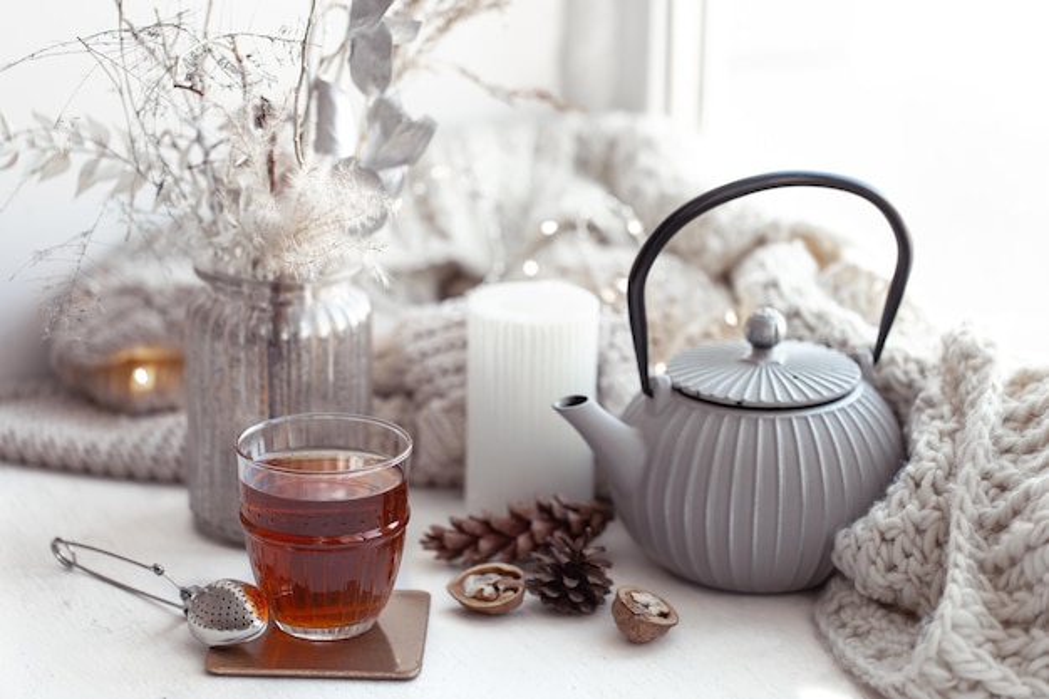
1. Before I go further, how long is the glass vase?
[A] 25 cm
[B] 14 cm
[C] 7 cm
[D] 46 cm
B
2. Before I go further, how long is the white pillar candle at x=525, y=391?
[A] 5 cm
[B] 11 cm
[C] 1 cm
[D] 3 cm
B
3. I'm about to grab the glass vase. How wide is it?
[A] 10 cm
[B] 3 cm
[C] 5 cm
A
4. For a two-finger grasp, how wide is the white pillar candle at x=525, y=391?
[A] 10 cm
[B] 6 cm
B
5. Would you say the grey teapot is wider than 7 cm?
[A] Yes
[B] No
A
6. how wide would u say the glass of tea is
[A] 11 cm
[B] 7 cm
B
